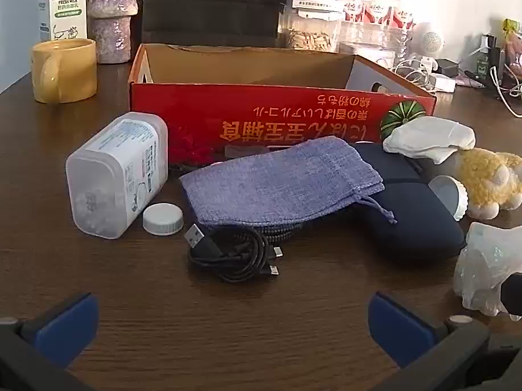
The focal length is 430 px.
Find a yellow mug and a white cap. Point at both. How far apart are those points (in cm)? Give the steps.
Yellow mug: at (64, 66), depth: about 51.3 cm
White cap: at (162, 219), depth: about 29.3 cm
Gap in the image plane: about 25.3 cm
Depth gap = 51.3 - 29.3 = 22.0 cm
Distance = sqrt(gap in the image plane^2 + depth gap^2) = sqrt(25.3^2 + 22.0^2) = 33.5 cm
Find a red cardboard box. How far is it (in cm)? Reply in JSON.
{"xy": [216, 97], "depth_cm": 38.7}
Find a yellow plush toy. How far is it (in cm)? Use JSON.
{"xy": [494, 178], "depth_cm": 30.9}
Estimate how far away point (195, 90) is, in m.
0.38
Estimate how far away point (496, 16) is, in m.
0.87
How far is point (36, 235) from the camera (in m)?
0.28
